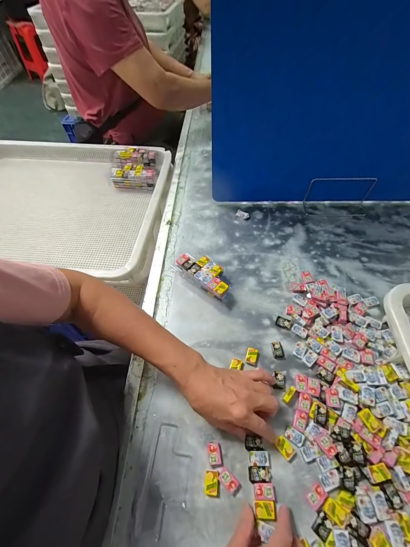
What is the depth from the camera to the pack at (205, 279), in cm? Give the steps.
Opposite edges: (180, 255), (228, 290)
Physical size parallel to the image plane ≈ 12.0 cm
Size in the image = √((228 − 180)² + (290 − 255)²) = 59 px
Focal length ≈ 240 px
Distance from the camera = focal length × physical size / size in the image = 240 × 12.0 / 59 = 48.8 cm
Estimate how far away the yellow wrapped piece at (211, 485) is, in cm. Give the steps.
Opposite edges: (212, 470), (211, 497)
Physical size parallel to the image plane ≈ 3.7 cm
Size in the image = √((212 − 211)² + (497 − 470)²) = 27 px
Distance from the camera = focal length × physical size / size in the image = 240 × 3.7 / 27 = 32.9 cm
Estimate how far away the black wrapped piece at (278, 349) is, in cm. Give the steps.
Opposite edges: (275, 341), (280, 359)
Physical size parallel to the image plane ≈ 3.2 cm
Size in the image = √((280 − 275)² + (359 − 341)²) = 19 px
Distance from the camera = focal length × physical size / size in the image = 240 × 3.2 / 19 = 40.4 cm
